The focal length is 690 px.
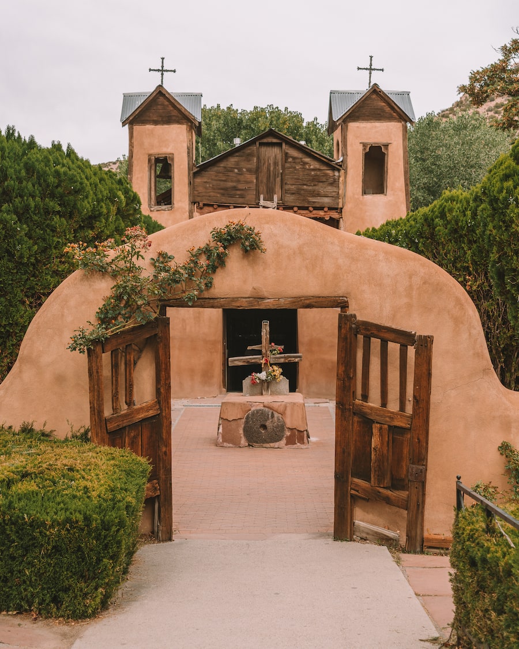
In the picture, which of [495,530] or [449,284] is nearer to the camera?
[495,530]

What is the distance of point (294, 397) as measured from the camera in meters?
14.7

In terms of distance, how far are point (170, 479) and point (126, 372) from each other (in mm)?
1294

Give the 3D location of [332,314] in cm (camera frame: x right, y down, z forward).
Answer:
(211, -28, 2002)

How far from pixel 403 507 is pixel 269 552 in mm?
1520

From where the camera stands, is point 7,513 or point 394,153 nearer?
point 7,513

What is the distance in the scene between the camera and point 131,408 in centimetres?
748

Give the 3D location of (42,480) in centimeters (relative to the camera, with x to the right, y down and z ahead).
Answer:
(-182, 131, 582)

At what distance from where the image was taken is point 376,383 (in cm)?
784

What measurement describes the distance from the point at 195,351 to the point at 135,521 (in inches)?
544

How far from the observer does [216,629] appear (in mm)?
5051

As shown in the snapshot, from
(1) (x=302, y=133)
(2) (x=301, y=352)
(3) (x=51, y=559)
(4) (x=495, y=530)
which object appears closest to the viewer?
(4) (x=495, y=530)

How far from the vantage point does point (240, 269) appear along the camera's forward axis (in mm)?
7859

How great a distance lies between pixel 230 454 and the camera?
44.1ft

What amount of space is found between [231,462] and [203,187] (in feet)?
37.7

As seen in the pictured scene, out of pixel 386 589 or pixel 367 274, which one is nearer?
pixel 386 589

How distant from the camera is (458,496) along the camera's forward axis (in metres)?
5.12

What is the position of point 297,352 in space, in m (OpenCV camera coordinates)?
(1.18, 0.86, 21.55)

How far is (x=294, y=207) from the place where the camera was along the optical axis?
2164 cm

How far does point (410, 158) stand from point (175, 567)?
102 ft

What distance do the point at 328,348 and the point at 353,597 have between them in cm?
1446

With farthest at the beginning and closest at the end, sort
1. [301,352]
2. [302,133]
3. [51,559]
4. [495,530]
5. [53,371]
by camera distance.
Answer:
[302,133] > [301,352] > [53,371] > [51,559] > [495,530]

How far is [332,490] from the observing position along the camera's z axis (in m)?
10.6
